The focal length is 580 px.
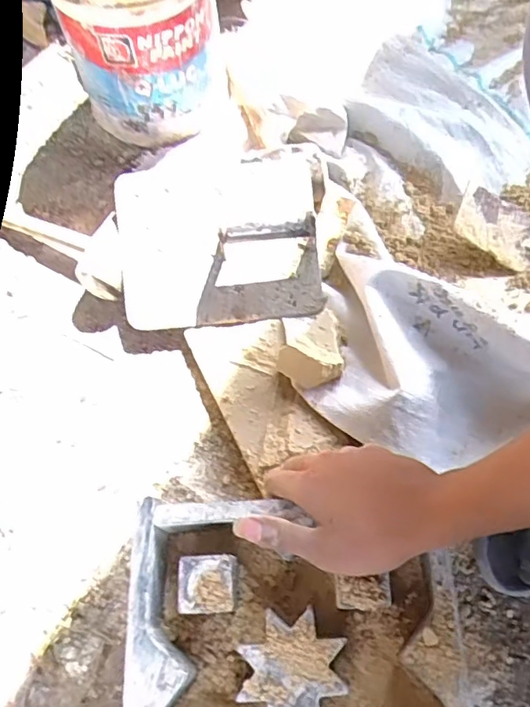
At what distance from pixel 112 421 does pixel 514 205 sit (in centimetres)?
51.6

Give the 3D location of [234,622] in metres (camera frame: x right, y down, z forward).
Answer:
(-0.022, 0.196, 0.417)

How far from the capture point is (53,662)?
51.1 centimetres

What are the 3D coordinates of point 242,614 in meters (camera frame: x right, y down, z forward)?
(-0.016, 0.191, 0.419)

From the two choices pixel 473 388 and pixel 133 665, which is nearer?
pixel 133 665

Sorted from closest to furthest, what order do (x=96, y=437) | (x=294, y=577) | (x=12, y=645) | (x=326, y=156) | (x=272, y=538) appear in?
(x=272, y=538), (x=294, y=577), (x=12, y=645), (x=96, y=437), (x=326, y=156)

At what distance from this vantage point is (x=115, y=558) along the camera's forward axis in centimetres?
54.5

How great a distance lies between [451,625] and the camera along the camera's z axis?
0.381 m

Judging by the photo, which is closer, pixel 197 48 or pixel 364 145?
pixel 197 48

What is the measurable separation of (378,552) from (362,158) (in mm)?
508

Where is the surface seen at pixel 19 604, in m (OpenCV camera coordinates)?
(-0.223, 0.231, 0.539)

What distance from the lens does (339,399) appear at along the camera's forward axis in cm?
55.4

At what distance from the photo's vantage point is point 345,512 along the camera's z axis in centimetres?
37.9

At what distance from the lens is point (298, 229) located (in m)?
0.561

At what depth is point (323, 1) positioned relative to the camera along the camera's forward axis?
0.843 meters

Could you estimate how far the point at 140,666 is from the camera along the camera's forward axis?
38.7 cm

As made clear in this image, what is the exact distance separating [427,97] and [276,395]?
1.453 feet

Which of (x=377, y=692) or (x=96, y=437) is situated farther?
(x=96, y=437)

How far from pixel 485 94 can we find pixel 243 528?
0.620 meters

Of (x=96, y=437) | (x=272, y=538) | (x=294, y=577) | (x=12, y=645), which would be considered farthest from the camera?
(x=96, y=437)

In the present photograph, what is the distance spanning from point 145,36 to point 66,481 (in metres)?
0.459

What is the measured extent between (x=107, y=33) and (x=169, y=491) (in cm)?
46.7

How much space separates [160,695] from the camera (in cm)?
37.9
